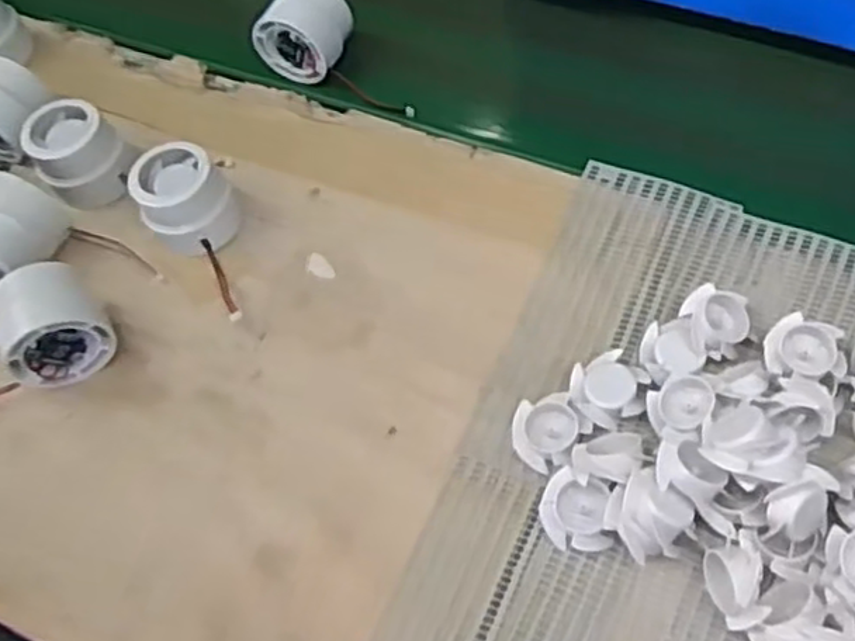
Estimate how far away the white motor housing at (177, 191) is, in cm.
52.6
